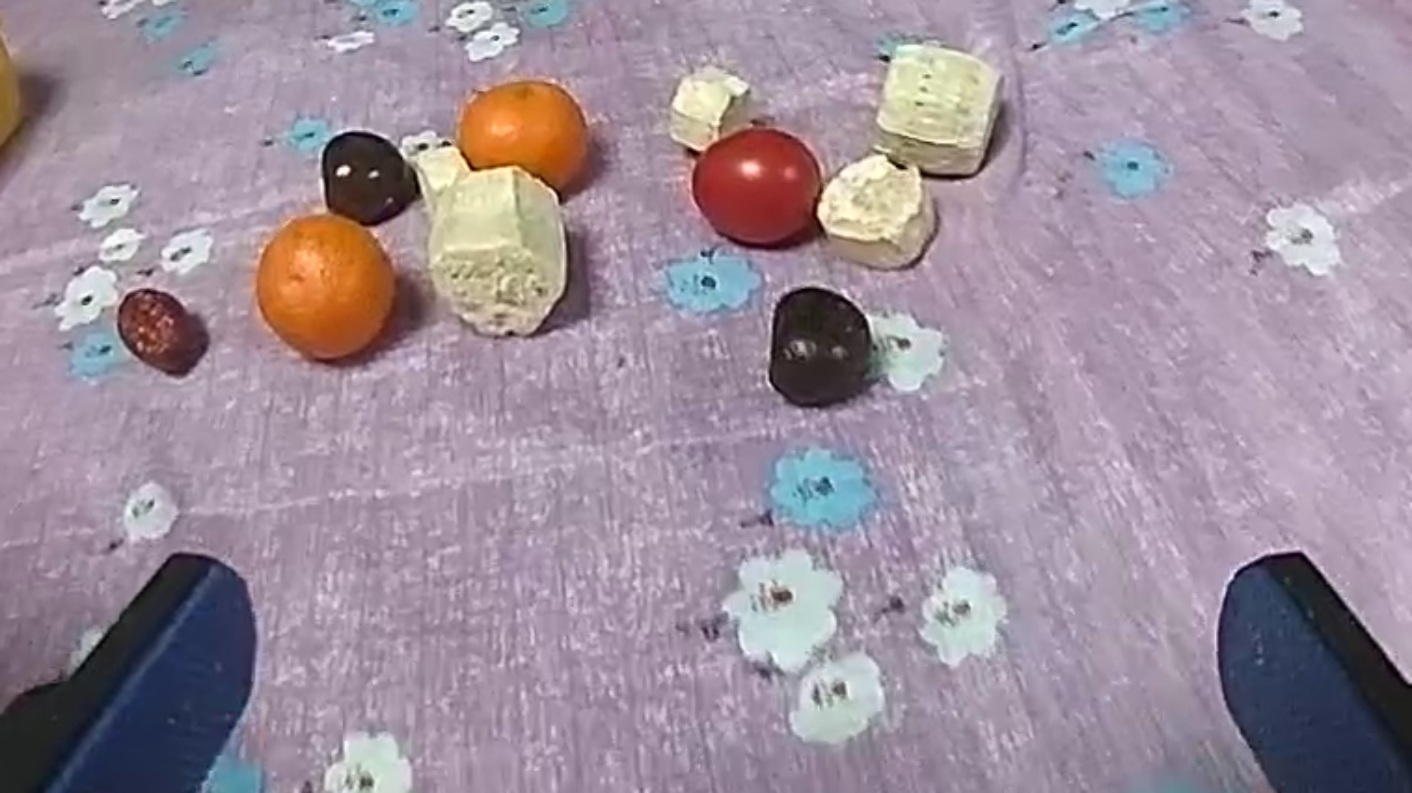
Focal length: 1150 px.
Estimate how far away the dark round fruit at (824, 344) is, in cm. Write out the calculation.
Real span ≈ 2.6 cm
Opposite edges: (824, 287), (824, 406)
Span in the image = 406 - 287 = 119 px
Depth = focal length × real span / span in the image = 1150 × 2.6 / 119 = 25.1 cm
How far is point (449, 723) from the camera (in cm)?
19.3
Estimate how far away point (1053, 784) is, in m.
0.172
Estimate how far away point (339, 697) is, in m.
0.198
